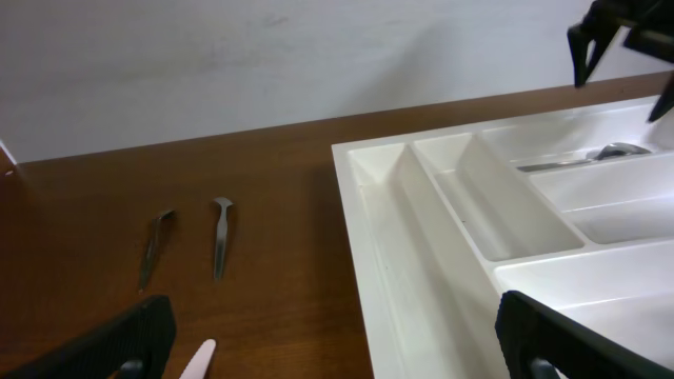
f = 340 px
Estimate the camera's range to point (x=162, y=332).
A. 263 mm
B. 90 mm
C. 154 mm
B.
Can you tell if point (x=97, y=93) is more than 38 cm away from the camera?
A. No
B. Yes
B.
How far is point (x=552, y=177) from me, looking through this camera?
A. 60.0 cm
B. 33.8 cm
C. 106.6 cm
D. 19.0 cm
B.
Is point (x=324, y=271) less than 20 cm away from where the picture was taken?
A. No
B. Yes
A.
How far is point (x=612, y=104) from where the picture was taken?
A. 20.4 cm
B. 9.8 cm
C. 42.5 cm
C.
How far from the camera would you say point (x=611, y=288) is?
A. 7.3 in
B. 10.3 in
B.
